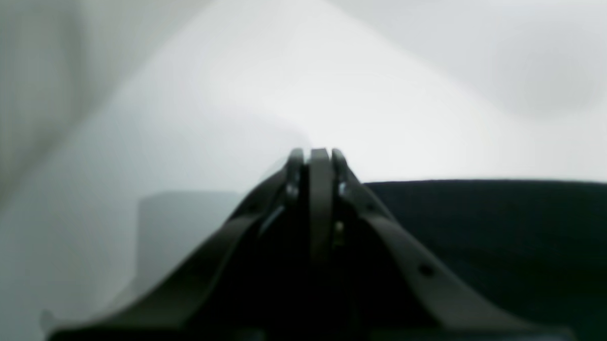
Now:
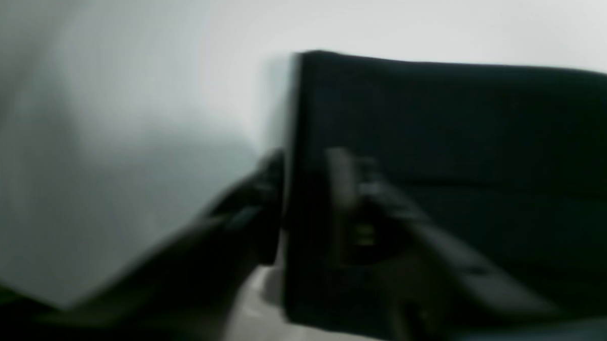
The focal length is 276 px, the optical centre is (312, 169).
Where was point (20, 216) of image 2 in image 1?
out of view
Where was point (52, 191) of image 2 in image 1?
out of view
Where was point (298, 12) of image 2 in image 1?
out of view
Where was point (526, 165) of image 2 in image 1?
out of view
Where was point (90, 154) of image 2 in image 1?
out of view
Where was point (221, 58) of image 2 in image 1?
out of view
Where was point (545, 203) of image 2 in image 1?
out of view
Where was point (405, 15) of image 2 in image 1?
out of view
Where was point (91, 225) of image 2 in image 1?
out of view
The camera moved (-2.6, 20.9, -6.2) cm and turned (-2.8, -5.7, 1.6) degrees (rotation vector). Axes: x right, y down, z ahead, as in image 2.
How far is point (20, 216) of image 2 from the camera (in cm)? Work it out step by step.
Same point in image 1: out of view, so can't triangulate
Estimated depth: about 22.3 cm
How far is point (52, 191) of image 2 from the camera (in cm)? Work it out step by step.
Same point in image 1: out of view, so can't triangulate
Estimated depth: about 21.8 cm
